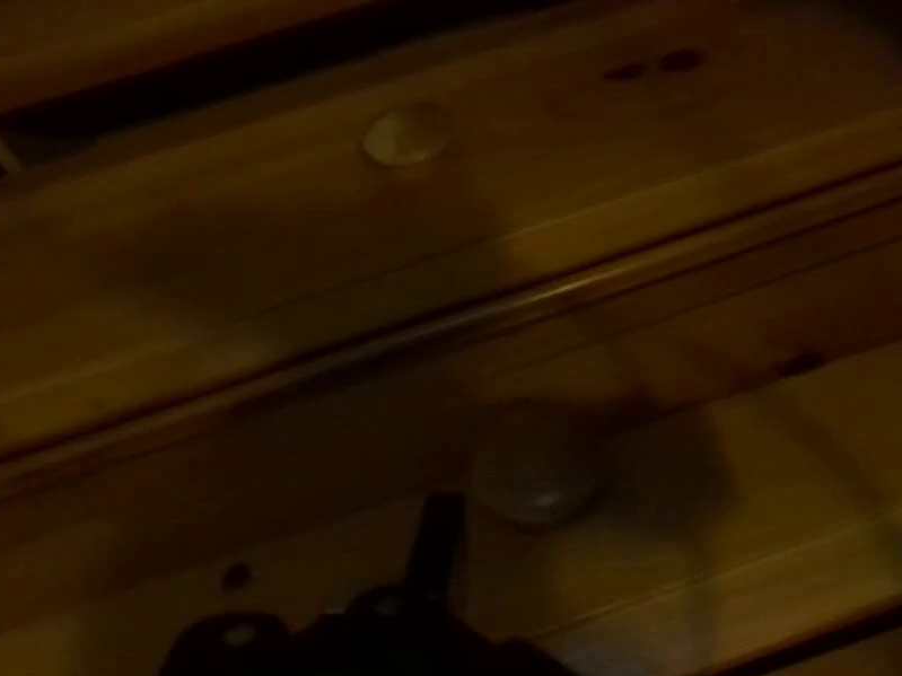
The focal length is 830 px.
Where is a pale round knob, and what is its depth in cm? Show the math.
Pixel: (409, 137)
Edge pixels: (364, 148), (449, 124)
Apparent span = sqrt((449 - 364)^2 + (148 - 124)^2) = 88 px
Real span ≈ 4.4 cm
Depth = focal length * real span / apparent span = 830 * 4.4 / 88 = 41.5 cm
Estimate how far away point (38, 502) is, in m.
0.320
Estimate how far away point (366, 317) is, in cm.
35.0
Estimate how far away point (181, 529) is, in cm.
30.0
